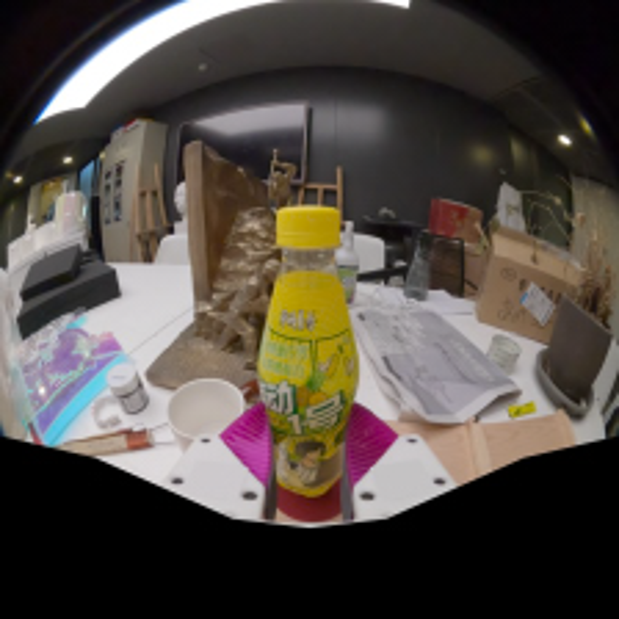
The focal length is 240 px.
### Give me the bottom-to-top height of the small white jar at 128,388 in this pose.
5.9 centimetres.

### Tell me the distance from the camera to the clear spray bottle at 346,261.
60.1 centimetres.

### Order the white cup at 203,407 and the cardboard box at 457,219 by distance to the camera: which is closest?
The white cup.

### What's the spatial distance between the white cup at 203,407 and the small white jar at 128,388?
13.1 centimetres.

